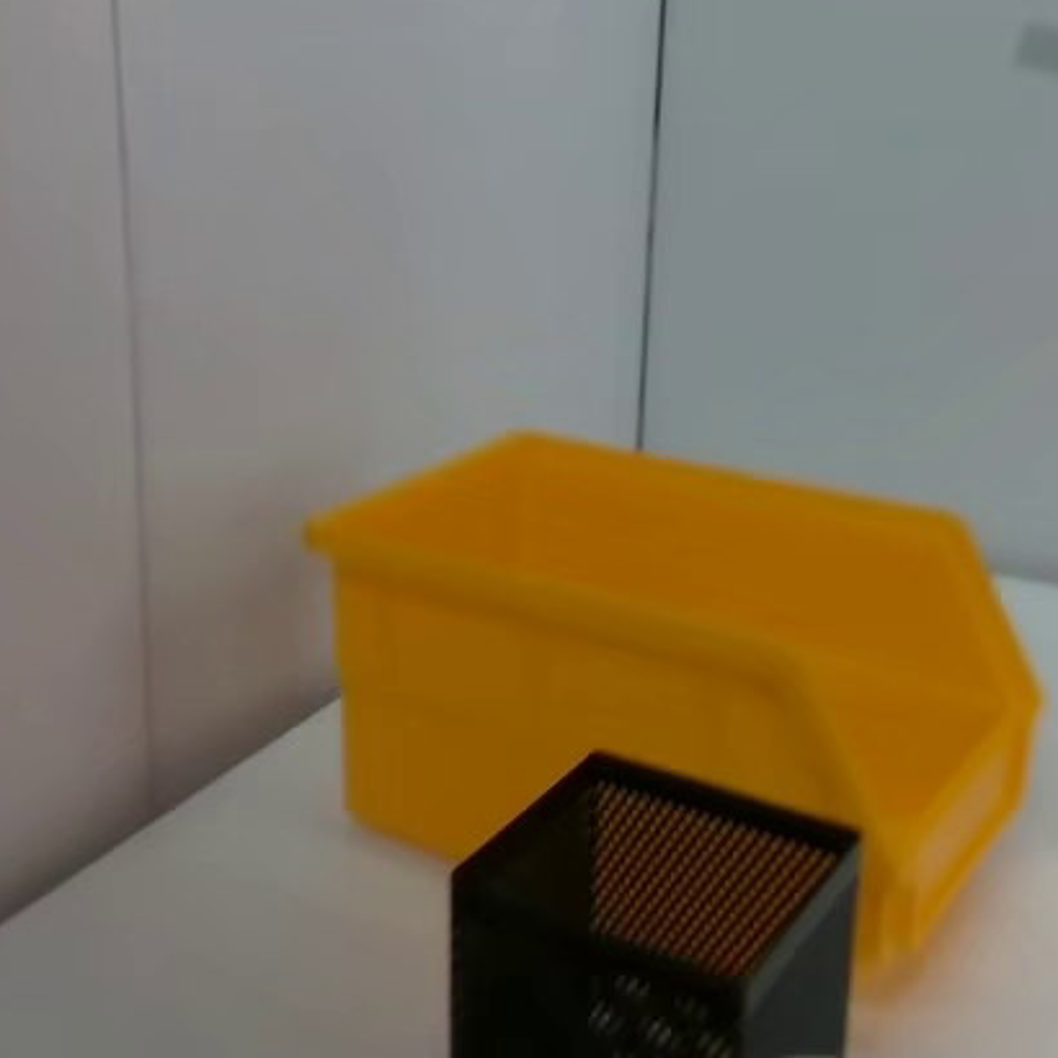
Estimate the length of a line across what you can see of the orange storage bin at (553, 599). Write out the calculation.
True span ≈ 23.7 cm
Edges: (339, 631), (1028, 762)
Span in the image = √((1028 - 339)² + (762 - 631)²) = 701 px
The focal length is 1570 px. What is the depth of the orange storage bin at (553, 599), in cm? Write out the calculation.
Depth = focal length · true span / span in the image = 1570 · 23.7 / 701 = 53.1 cm
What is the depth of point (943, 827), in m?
0.47
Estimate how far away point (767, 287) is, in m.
0.85
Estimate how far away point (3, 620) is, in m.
0.54
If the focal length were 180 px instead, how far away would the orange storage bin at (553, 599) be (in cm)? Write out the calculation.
Depth = focal length · true span / span in the image = 180 · 23.7 / 701 = 6.1 cm
